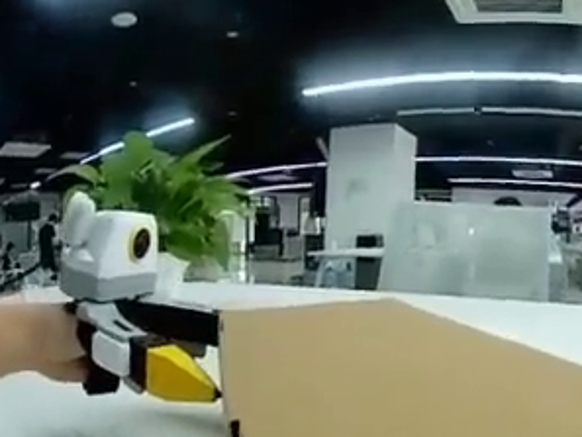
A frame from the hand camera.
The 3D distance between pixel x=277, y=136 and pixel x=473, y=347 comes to 18.1 ft.
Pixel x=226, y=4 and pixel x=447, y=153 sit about 11.7 ft from each other.
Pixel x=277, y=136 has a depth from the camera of 18.2 ft.
